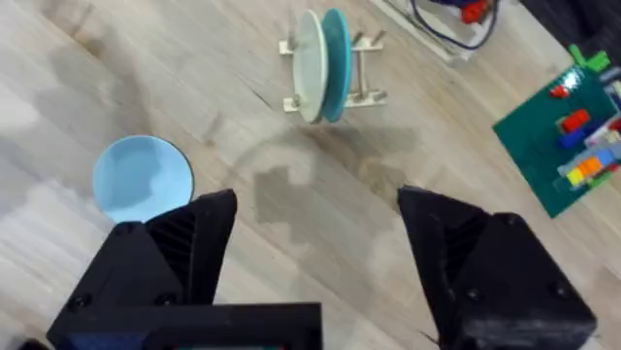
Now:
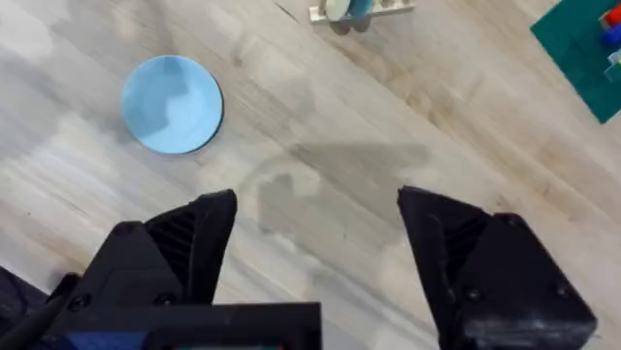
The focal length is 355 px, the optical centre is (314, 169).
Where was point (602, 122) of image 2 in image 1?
[552, 217]
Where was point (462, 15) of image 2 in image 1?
[429, 111]
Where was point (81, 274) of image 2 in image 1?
[40, 341]
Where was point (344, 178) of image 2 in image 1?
[308, 258]
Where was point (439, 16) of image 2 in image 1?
[407, 111]
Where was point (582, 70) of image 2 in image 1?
[537, 169]
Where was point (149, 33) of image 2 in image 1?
[125, 112]
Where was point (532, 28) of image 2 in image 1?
[494, 127]
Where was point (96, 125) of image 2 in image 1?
[66, 198]
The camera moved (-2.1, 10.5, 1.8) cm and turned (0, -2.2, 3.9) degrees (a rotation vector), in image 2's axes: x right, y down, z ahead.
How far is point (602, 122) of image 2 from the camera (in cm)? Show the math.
Match in image 1: (552, 217)
Lens distortion: small
Corrected for the turn = (552, 217) rotated by (0, 2.2, -3.9) degrees = (575, 201)
Disparity in y = 201 - 122 = 79 px
Pixels from centre = 201 - 169 = 32 px
Depth = (focal length * move down - pixels from centre * move ahead) / disparity = (355 * 10.5 - 32 * 1.8) / 79 = (3727.5 - 57.6) / 79 = 3669.9 / 79 = 46.5 cm
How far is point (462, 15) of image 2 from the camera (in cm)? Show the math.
Match in image 1: (429, 111)
Lens distortion: small
Corrected for the turn = (429, 111) rotated by (0, 2.2, -3.9) degrees = (440, 102)
Disparity in y = 102 - 15 = 87 px
Pixels from centre = 102 - 169 = -67 px
Depth = (focal length * move down - pixels from centre * move ahead) / disparity = (355 * 10.5 - (-67) * 1.8) / 87 = (3727.5 - (-120.6)) / 87 = 3848.1 / 87 = 44.2 cm
